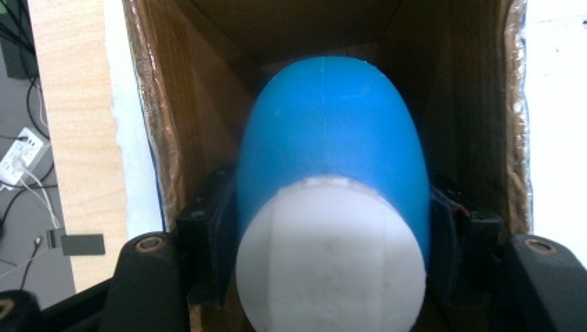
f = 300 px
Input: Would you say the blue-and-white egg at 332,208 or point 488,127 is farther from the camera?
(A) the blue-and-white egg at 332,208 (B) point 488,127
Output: (B)
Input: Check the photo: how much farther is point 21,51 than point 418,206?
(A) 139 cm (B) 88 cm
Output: (B)
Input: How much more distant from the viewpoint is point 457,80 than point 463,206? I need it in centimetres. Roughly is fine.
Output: 3 cm
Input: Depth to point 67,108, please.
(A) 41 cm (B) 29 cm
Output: (B)
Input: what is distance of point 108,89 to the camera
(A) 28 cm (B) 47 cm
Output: (A)
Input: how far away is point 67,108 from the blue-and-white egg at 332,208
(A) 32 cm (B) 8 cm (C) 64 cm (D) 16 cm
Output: (A)
